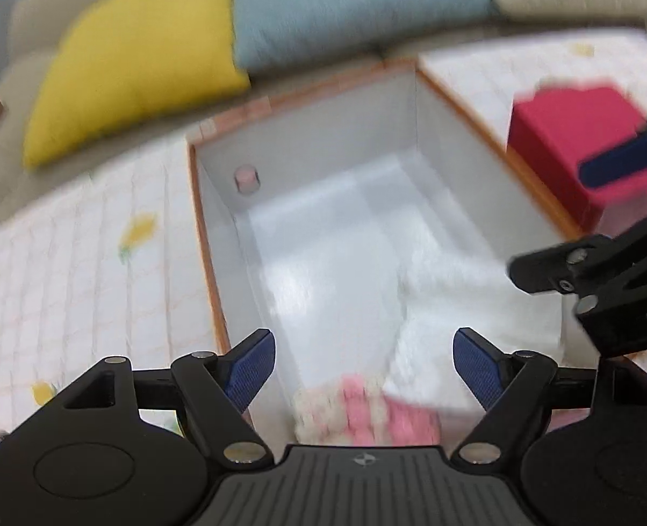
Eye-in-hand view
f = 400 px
[request] The spot at pixel x=347, y=404 is how far from the camera?
[1] 88 mm
[2] 250 mm
[3] 52 mm
[4] 148 mm
[reply] [2]
[request] The spot at pixel x=513, y=4 is how far from the camera?
[1] 457 mm
[2] 124 mm
[3] 239 mm
[reply] [1]
[request] How much deeper does the spot at pixel x=91, y=121 sit in the image than the spot at pixel x=489, y=187?
[1] 440 mm
[2] 223 mm
[reply] [2]
[request] Tell me the distance from the camera to the spot at pixel x=526, y=39.
[1] 480 mm
[2] 2308 mm
[3] 1052 mm
[reply] [1]
[request] I want to know how far the spot at pixel x=352, y=216 is from the camera.
[1] 1385 mm
[2] 713 mm
[3] 2693 mm
[4] 367 mm
[reply] [4]
[request] From the spot at pixel x=352, y=216, how far is the spot at pixel x=91, y=121?
[1] 206 mm
[2] 433 mm
[3] 98 mm
[reply] [2]
[request] Tell me how far into the scene the spot at pixel x=157, y=234 sits, measured from the camera.
[1] 409 mm
[2] 801 mm
[reply] [1]
